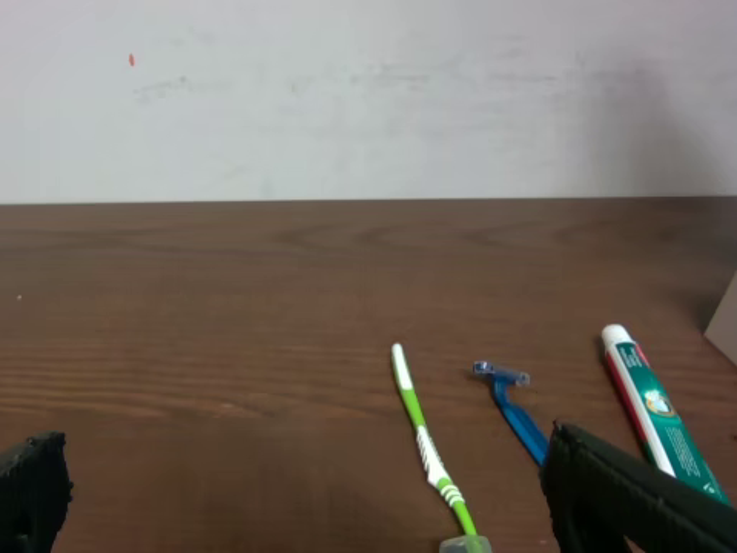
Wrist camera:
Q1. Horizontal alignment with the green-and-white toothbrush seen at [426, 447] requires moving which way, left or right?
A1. Right.

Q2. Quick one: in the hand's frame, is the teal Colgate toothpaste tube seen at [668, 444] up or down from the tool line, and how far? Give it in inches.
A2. Down: 5.2in.

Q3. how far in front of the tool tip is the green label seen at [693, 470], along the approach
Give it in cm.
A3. About 12.1cm.

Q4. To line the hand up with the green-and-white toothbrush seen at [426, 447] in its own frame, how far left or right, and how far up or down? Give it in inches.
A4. Right: 3.0in / down: 5.6in.

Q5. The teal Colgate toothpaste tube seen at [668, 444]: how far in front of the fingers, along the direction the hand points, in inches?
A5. About 5.4in.

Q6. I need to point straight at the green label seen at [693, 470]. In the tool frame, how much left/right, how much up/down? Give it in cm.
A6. Right: 21.3cm / down: 13.6cm.

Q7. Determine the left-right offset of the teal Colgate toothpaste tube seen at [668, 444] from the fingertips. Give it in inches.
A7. Right: 8.2in.

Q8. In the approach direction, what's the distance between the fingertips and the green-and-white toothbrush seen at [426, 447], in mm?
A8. About 144mm.

